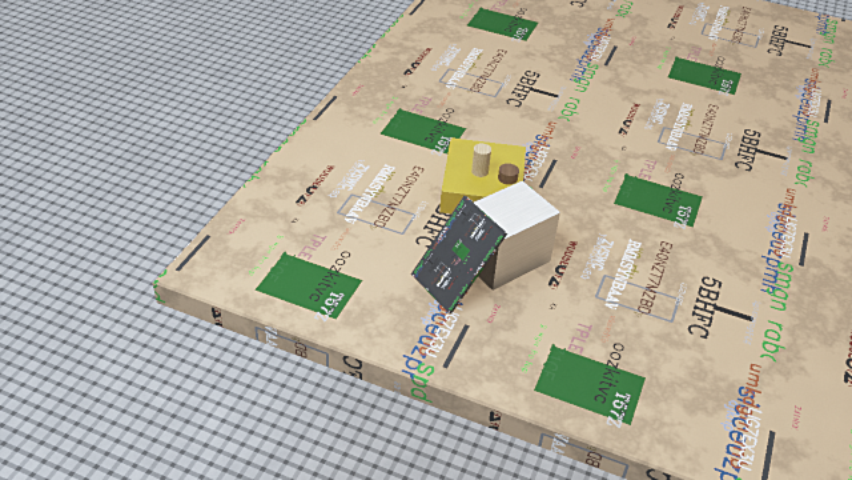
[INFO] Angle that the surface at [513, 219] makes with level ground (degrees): 0
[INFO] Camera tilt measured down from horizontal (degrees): 43
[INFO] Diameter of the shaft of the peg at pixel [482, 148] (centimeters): 1.7
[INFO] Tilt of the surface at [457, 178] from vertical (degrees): 90
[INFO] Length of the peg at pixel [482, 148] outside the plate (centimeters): 2.9
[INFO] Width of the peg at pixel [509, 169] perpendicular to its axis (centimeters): 2.0
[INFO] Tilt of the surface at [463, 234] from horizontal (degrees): 51
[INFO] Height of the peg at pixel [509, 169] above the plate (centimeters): 1.1
